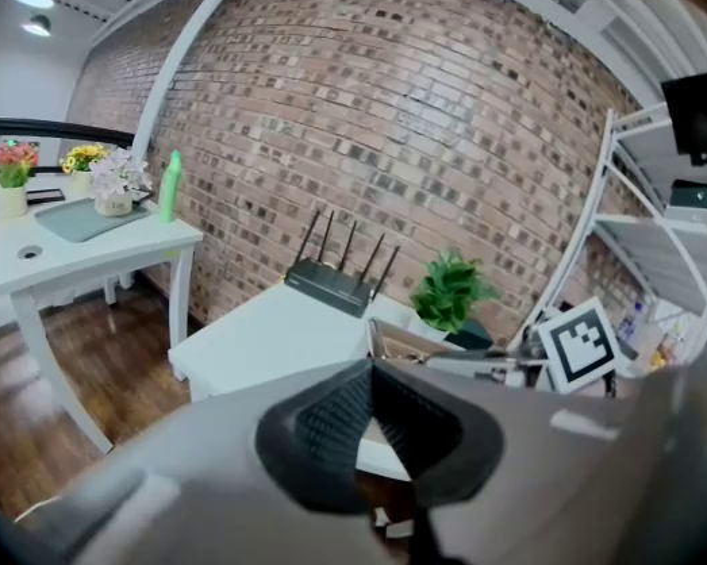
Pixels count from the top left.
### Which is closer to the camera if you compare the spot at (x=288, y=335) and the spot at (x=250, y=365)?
Should be the spot at (x=250, y=365).

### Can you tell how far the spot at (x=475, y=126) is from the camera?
Estimated at 53.4 cm.

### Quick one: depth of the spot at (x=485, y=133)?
The camera is 53.4 cm from the spot at (x=485, y=133).

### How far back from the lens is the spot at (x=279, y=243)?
Looks like 80.2 cm.

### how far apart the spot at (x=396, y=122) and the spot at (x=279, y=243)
The distance is about 65.2 cm.

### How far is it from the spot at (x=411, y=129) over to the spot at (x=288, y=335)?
About 74.9 cm, straight-line.

